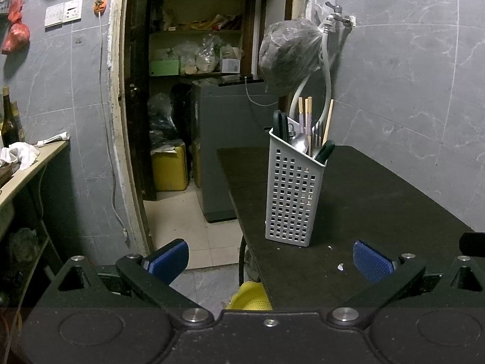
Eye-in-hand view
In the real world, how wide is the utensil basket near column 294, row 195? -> Probably around 7.5 centimetres.
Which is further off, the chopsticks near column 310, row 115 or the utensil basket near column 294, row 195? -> The chopsticks sits farther back.
